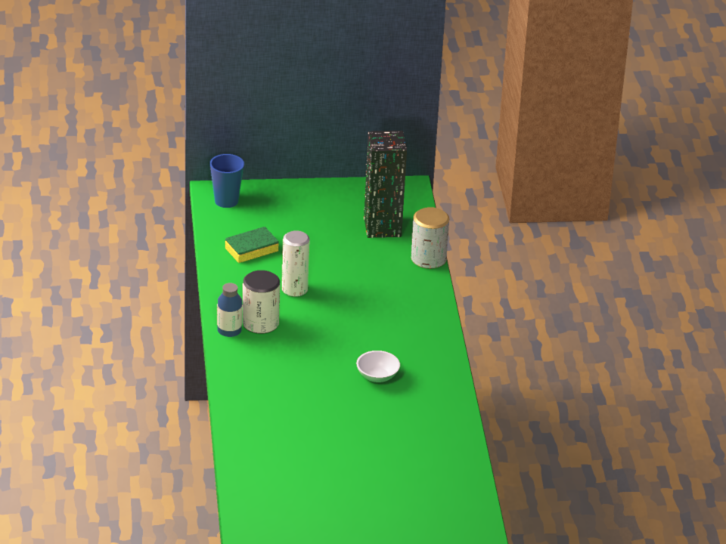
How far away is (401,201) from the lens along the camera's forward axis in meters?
5.636

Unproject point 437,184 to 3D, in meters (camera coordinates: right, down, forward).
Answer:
(0.192, -0.225, 6.944)

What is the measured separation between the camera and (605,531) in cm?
588.3

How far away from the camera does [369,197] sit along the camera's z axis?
5.623 meters

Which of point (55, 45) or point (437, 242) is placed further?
point (55, 45)

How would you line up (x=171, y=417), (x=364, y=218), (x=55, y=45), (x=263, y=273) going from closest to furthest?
(x=263, y=273) → (x=364, y=218) → (x=171, y=417) → (x=55, y=45)

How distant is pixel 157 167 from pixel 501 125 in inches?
35.18

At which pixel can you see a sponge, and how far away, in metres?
(252,244), 5.602 metres

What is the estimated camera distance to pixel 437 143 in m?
7.101

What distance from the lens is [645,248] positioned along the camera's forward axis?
675.1cm

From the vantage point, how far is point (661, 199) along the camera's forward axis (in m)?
6.930

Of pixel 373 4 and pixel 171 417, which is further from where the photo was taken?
pixel 171 417

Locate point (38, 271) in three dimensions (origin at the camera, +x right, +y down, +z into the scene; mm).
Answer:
(-792, -1, 6569)

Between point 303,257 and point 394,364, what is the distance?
0.312 m

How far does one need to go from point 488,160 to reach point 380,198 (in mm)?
1454

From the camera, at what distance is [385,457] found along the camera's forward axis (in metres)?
5.107

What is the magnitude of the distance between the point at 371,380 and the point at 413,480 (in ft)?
0.950

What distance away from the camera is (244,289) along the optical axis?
535.7 centimetres

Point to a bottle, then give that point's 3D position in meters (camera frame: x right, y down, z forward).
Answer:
[229,311], at (-0.265, 0.079, 5.351)
